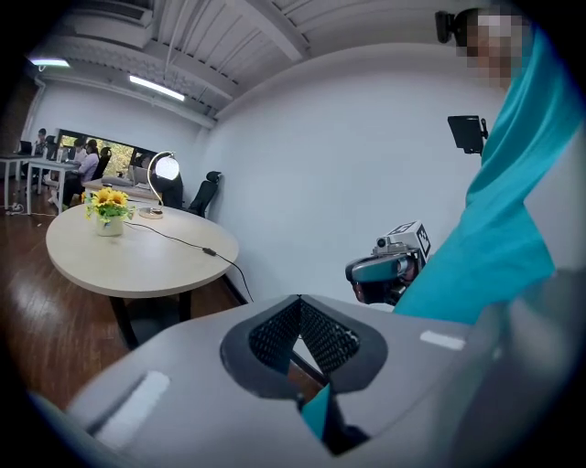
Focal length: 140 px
how far apart point 314,340 and point 214,317
Answer in millimeters.
=> Roughly 69mm
Estimate the camera's range to point 214,317. Answer in millimeters.
=> Roughly 66mm
Range to point 314,340 (millimeters)?
=> Roughly 82mm
Tell me if point 335,325 is farther away than point 363,300.
=> No
